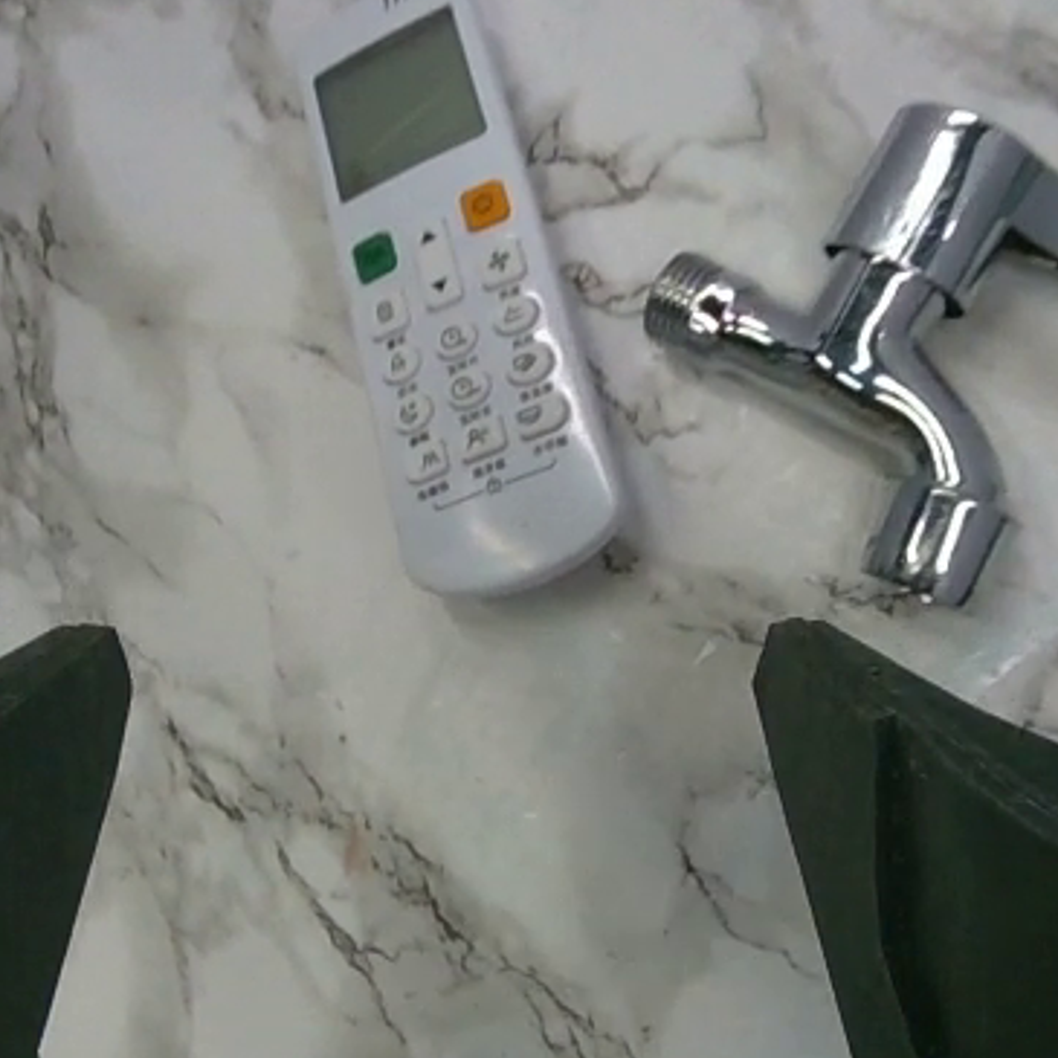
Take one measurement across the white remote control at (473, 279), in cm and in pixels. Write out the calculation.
True size ≈ 4.4 cm
Edge pixels: (353, 311), (552, 259)
Size in the image = √((552 − 353)² + (311 − 259)²) = 206 px
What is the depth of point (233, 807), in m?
0.248
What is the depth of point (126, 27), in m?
0.318
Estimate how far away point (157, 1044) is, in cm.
24.1
